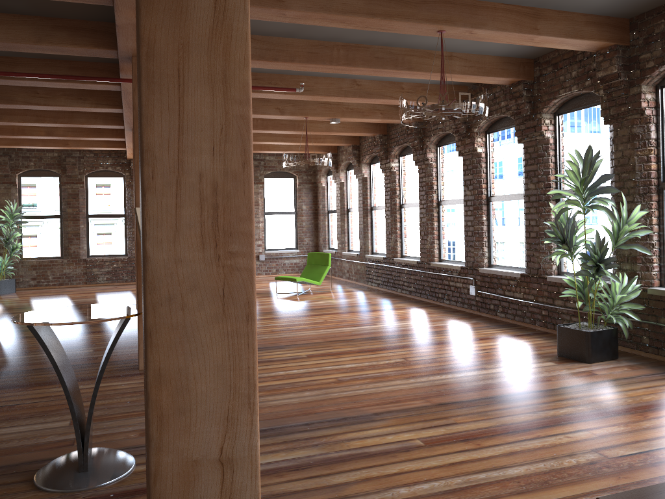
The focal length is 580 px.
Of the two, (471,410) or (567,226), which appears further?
(567,226)

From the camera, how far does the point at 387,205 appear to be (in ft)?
37.7

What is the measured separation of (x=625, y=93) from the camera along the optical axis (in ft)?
19.1

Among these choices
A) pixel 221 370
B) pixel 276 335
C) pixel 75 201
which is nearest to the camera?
pixel 221 370

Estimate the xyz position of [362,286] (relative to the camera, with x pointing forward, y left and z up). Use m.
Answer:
(12.51, -0.66, -1.39)

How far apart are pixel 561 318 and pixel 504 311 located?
3.64 ft

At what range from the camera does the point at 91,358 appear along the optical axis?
6.21 m

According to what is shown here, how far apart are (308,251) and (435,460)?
12571mm

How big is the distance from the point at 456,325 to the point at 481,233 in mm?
1563

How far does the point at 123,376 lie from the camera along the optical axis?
213 inches

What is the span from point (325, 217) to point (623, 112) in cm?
1010

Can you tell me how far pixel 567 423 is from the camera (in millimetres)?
3910

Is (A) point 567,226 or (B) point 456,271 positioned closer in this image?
(A) point 567,226

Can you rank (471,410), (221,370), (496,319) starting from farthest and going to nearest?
(496,319) → (471,410) → (221,370)

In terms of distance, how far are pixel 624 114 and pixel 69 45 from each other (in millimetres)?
5553

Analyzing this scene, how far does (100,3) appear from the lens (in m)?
4.41

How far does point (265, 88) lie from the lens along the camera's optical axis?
271 inches

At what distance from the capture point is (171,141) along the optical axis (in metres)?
1.49

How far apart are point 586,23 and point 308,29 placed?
2748 millimetres

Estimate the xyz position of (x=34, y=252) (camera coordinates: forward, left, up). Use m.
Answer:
(13.77, 7.14, -0.71)

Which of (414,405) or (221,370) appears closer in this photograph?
(221,370)

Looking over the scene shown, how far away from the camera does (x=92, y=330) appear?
7.92 metres

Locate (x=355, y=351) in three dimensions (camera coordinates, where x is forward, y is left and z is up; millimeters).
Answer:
(6236, -250, -1397)
